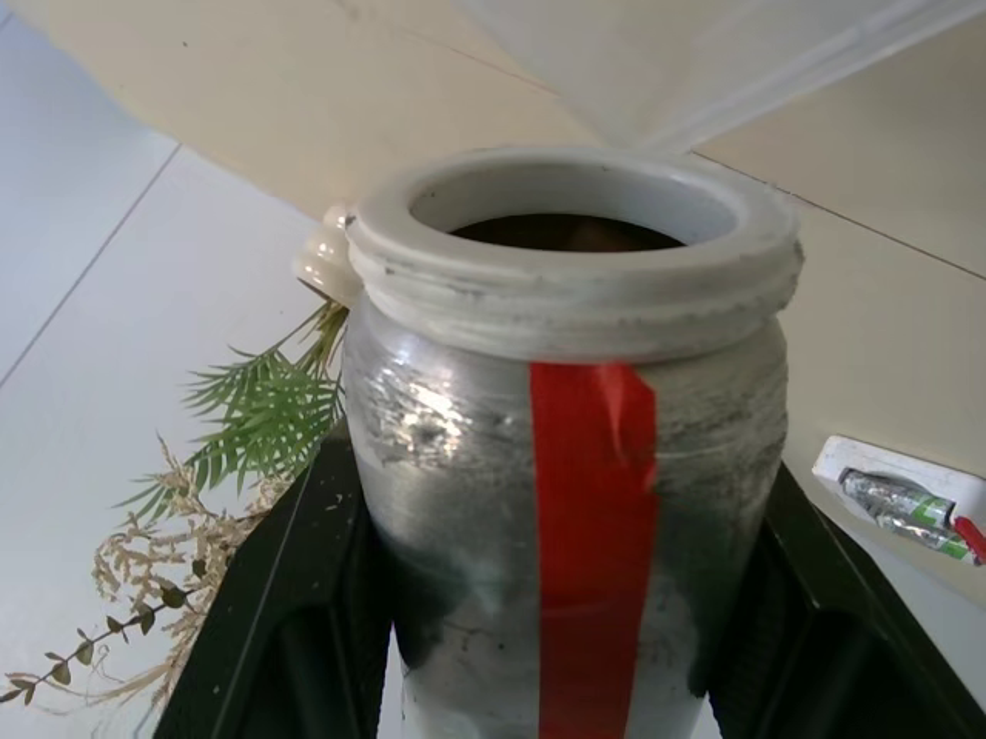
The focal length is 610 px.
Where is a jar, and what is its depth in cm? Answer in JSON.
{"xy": [459, 319], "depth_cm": 5.3}
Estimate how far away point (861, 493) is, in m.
0.390
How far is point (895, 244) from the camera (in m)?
0.189
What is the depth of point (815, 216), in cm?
20.3
